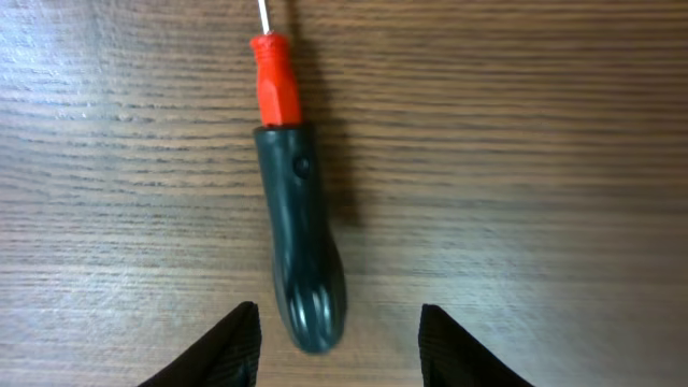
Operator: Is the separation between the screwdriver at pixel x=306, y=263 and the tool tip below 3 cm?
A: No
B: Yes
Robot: B
